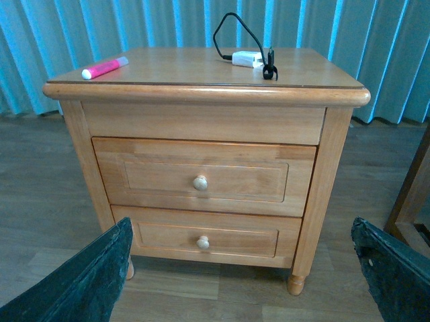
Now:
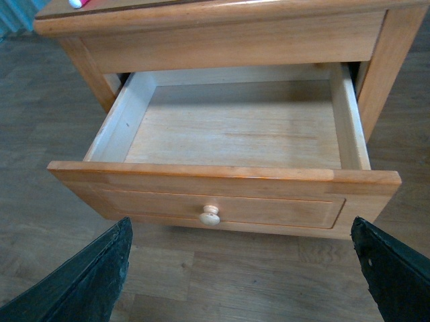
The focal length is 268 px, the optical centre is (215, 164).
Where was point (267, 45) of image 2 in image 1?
[239, 124]
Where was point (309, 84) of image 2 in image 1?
hidden
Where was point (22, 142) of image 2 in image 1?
out of view
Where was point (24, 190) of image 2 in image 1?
out of view
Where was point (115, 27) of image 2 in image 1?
[116, 96]
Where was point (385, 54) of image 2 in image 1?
[329, 141]
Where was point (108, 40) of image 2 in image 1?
[106, 107]
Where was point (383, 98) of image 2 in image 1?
[332, 179]
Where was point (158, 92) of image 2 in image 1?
hidden
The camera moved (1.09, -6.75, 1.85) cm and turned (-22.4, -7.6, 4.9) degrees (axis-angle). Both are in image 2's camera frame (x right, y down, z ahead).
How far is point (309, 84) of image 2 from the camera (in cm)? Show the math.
Match in image 1: hidden, so can't triangulate
Depth by eye: about 47.3 cm
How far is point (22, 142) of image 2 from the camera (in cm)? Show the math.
Match in image 1: out of view, so can't triangulate
Depth by eye: about 98.8 cm
